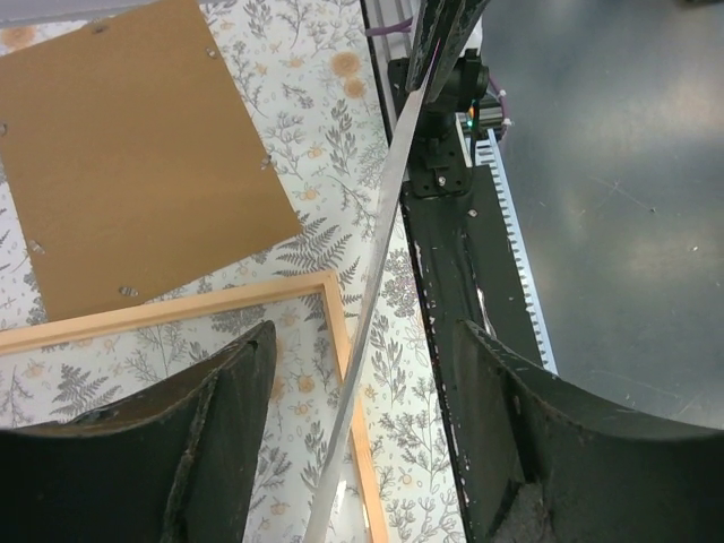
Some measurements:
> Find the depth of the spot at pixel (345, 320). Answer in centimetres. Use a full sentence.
The distance from the camera to the spot at pixel (345, 320) is 50.3 cm.
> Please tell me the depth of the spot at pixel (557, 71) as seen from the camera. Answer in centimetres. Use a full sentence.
The spot at pixel (557, 71) is at a depth of 59.1 cm.
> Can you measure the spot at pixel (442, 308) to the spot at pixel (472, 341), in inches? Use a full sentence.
The estimated distance from the spot at pixel (472, 341) to the spot at pixel (442, 308) is 15.3 in.
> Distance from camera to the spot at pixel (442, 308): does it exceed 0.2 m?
yes
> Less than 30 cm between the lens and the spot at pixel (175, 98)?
no
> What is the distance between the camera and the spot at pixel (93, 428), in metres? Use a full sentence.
Measured from the camera, the spot at pixel (93, 428) is 0.060 m away.
